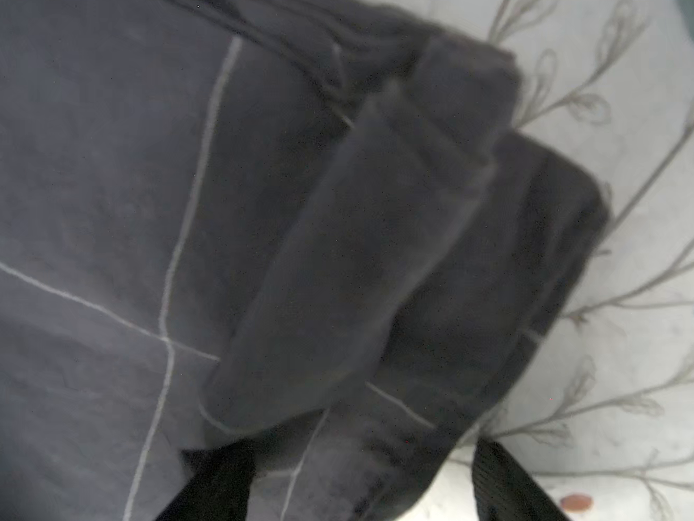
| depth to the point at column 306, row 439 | 10.2 cm |
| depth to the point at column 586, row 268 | 7.9 cm |
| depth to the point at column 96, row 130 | 7.8 cm |
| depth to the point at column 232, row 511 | 8.5 cm |
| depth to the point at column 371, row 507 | 10.2 cm |
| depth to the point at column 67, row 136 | 7.8 cm |
